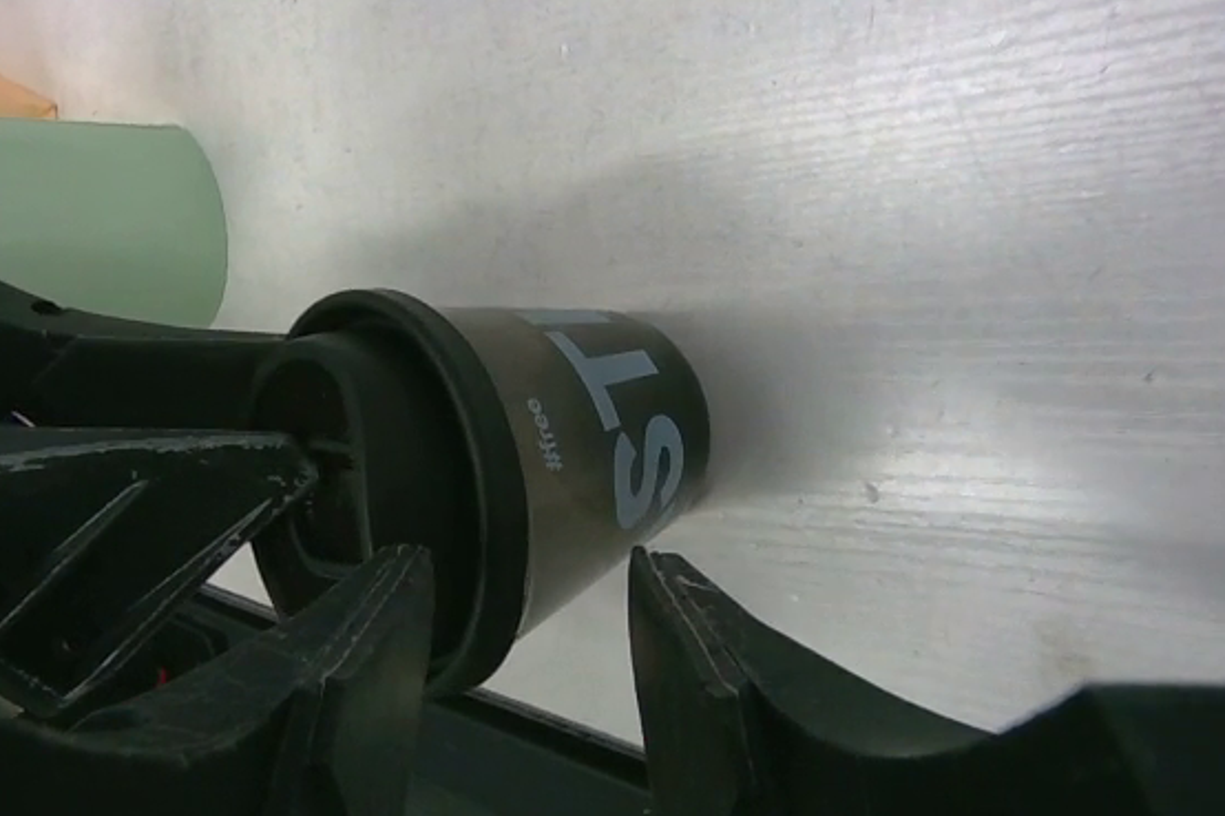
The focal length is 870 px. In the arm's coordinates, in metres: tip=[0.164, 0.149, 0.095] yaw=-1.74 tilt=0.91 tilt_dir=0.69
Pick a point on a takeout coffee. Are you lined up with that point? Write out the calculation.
Takeout coffee: pixel (582, 450)
Where the gripper would land if it went straight down: (797, 382)
Offset right in the image ≈ -0.013 m
Offset up in the image ≈ -0.002 m
Image right, in the arm's axes = (cos(yaw), sin(yaw)) = (cos(-1.74), sin(-1.74)) = (-0.168, -0.986)
Image up, in the arm's axes = (-sin(yaw), cos(yaw)) = (0.986, -0.168)
Move = offset right × image right + offset up × image up = -0.013 × (-0.168, -0.986) + (-0.002) × (0.986, -0.168) = (0.000, 0.013) m
Goal = tip + move = (0.164, 0.149) + (0.000, 0.013) = (0.164, 0.162) m
Length of the move = √(0.000² + 0.013²) = 0.013 m
Lined up (within 0.02 m)? 0.013 < 0.02, so yes
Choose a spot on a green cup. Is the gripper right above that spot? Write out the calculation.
Green cup: pixel (29, 213)
Where the gripper would land if it went straight down: (797, 382)
Offset right in the image ≈ -0.297 m
Offset up in the image ≈ 0.022 m
Image right, in the arm's axes = (cos(yaw), sin(yaw)) = (cos(-1.74), sin(-1.74)) = (-0.168, -0.986)
Image up, in the arm's axes = (-sin(yaw), cos(yaw)) = (0.986, -0.168)
Move = offset right × image right + offset up × image up = -0.297 × (-0.168, -0.986) + 0.022 × (0.986, -0.168) = (0.072, 0.289) m
Goal = tip + move = (0.164, 0.149) + (0.072, 0.289) = (0.236, 0.438) m
Length of the move = √(0.072² + 0.289²) = 0.298 m
Lined up (within 0.02 m)? 0.298 ≥ 0.02, so no
